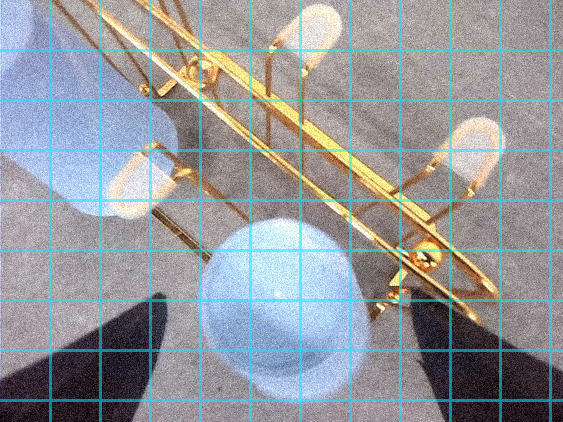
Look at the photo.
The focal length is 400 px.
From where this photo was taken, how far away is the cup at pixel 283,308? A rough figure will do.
14 centimeters
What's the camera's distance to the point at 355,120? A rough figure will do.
31 centimeters
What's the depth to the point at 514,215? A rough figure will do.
29 centimeters
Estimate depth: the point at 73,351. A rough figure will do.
9 centimeters
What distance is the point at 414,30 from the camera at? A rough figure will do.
32 centimeters
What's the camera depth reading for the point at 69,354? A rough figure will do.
9 centimeters
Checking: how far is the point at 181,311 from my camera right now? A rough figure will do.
28 centimeters
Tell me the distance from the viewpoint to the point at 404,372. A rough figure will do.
27 centimeters
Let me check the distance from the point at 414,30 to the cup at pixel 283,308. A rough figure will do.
28 centimeters
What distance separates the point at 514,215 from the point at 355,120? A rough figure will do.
13 centimeters
